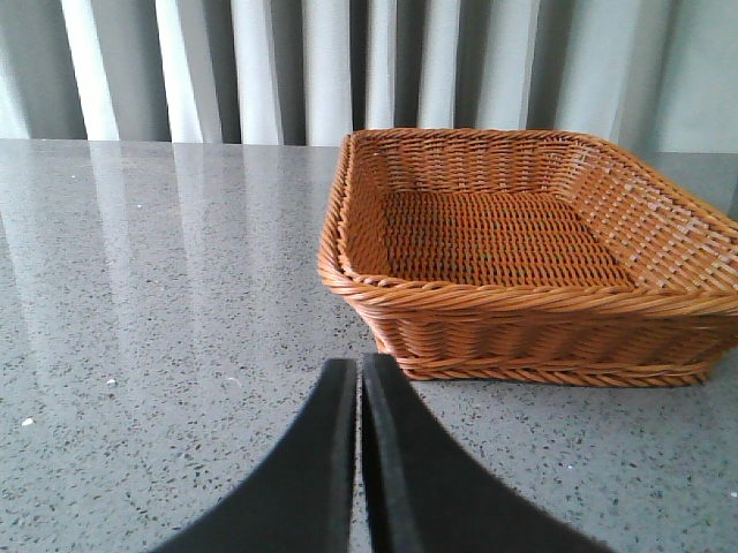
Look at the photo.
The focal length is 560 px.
Between the spot at pixel (377, 423) and the brown wicker basket near (381, 287), the distance is 181 millimetres.
Measured in 3D, the distance from the spot at pixel (622, 345) to the spot at pixel (32, 456) is 285 millimetres.
The distance between the lens and the brown wicker basket near (381, 287) is 268 millimetres.
The distance from the camera to the spot at pixel (68, 271) comes out to 421 millimetres.
In camera coordinates, the spot at pixel (622, 345) has a depth of 287 millimetres.
The camera is separated from the spot at pixel (95, 466) by 253 millimetres.
The camera depth at the spot at pixel (32, 456) is 257 millimetres.
In the comparison between the spot at pixel (377, 423) and the spot at pixel (716, 249), the closer to the camera is the spot at pixel (377, 423).
